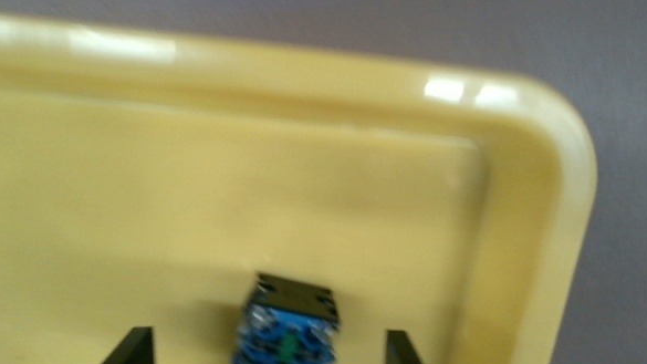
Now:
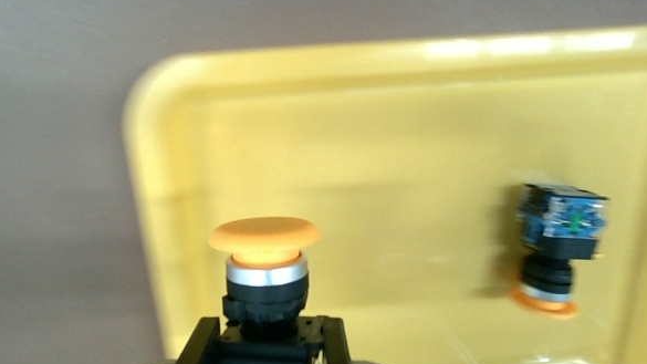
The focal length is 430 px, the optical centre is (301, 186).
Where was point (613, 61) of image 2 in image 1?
[382, 112]
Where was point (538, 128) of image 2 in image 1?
[276, 195]
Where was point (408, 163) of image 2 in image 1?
[74, 212]
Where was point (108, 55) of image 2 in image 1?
out of view
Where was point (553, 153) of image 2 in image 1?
[302, 235]
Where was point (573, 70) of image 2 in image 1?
[325, 115]
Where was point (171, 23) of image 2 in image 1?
out of view
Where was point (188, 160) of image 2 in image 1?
out of view
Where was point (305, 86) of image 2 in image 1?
out of view
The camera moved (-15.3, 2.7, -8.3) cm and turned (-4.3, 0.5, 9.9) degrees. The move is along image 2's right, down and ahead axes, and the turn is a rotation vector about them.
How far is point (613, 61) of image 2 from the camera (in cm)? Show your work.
Same point in image 1: (382, 112)
Lens distortion: small
Corrected for the turn = (382, 112) rotated by (4.3, -0.5, -9.9) degrees = (363, 66)
Disparity in x = 363 − 613 = -250 px
Pixels from centre = 363 − 301 = 62 px
Depth = (focal length × move right − pixels from centre × move ahead) ÷ disparity = (430 × (-15.3) − 62 × (-8.3)) ÷ (-250) = (-6579 − (-514.6)) ÷ (-250) = -6064.4 ÷ (-250) = 24.3 cm
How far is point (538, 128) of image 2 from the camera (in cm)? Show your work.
Same point in image 1: (276, 195)
Lens distortion: small
Corrected for the turn = (276, 195) rotated by (4.3, -0.5, -9.9) degrees = (271, 167)
Disparity in x = 271 − 538 = -267 px
Pixels from centre = 271 − 301 = -30 px
Depth = (focal length × move right − pixels from centre × move ahead) ÷ disparity = (430 × (-15.3) − (-30) × (-8.3)) ÷ (-267) = (-6579 − 249) ÷ (-267) = -6828 ÷ (-267) = 25.6 cm
